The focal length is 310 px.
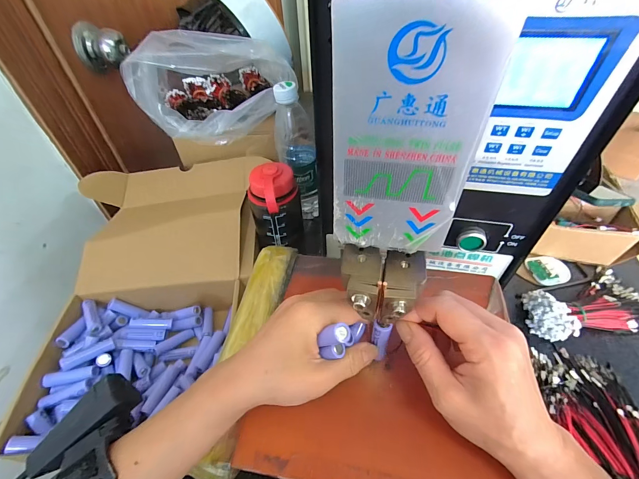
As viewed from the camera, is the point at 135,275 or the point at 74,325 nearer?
the point at 74,325

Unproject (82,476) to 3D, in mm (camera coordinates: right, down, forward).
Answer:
(-141, 141, 182)

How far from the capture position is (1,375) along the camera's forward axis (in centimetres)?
45.0

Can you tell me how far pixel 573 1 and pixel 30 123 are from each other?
640mm

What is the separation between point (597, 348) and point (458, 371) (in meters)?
0.33

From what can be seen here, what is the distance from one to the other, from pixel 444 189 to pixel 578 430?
336 millimetres

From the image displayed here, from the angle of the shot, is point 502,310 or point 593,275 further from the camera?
point 593,275

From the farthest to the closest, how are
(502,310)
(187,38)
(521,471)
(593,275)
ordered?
(593,275) > (187,38) > (502,310) > (521,471)

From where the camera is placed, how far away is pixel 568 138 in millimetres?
243

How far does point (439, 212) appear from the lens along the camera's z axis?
0.549ft

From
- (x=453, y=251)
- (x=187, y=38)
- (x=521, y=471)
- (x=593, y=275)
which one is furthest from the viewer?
(x=593, y=275)

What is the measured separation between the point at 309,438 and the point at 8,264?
514 millimetres

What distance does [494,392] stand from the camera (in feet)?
0.58

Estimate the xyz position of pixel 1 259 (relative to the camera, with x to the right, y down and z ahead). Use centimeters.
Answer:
(-45.8, 2.9, 44.0)

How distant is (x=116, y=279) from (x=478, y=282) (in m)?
0.48

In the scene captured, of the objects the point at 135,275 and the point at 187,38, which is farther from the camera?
the point at 135,275

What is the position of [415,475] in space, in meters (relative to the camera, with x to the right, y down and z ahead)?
(0.065, 0.160, 0.207)

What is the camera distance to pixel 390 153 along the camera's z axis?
0.15 metres

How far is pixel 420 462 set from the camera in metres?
0.21

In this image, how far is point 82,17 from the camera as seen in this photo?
0.50m

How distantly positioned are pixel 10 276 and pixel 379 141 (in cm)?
58.1

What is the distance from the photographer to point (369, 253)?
21.8cm

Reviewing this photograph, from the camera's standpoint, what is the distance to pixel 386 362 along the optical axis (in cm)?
26.0
